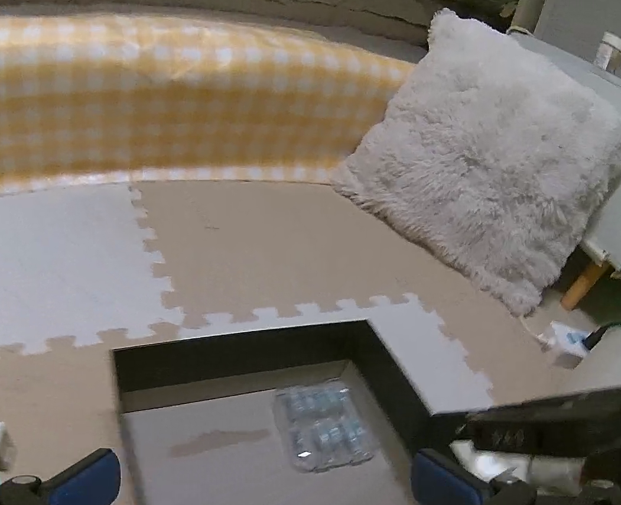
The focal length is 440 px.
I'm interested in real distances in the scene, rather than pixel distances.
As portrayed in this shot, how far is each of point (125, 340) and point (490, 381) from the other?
372mm

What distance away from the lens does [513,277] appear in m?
0.57

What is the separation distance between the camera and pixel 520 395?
1.421 ft

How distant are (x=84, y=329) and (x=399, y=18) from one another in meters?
1.95

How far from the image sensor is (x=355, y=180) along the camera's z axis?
2.272ft

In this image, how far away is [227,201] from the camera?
59.2 centimetres

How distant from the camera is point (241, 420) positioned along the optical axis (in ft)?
1.01

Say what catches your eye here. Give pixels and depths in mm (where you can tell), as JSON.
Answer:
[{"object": "white plug", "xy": [565, 345], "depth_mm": 511}, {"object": "black box", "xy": [391, 362], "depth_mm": 318}, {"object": "yellow checked bumper", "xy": [101, 102], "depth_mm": 479}, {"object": "clear pack", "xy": [323, 427]}]

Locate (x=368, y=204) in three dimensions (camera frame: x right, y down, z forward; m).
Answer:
(0.089, -0.074, 0.673)

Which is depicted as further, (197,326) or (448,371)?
(448,371)

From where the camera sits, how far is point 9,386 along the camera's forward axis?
27.3 cm

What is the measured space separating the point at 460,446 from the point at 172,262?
33.5 centimetres

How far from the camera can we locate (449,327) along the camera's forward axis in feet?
1.62

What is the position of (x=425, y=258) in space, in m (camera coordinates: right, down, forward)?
(0.163, 0.005, 0.616)

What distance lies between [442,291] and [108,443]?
0.43m

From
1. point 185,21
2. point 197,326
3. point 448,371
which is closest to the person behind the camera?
point 197,326

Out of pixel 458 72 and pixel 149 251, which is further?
pixel 458 72

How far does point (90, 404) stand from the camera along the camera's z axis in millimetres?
286
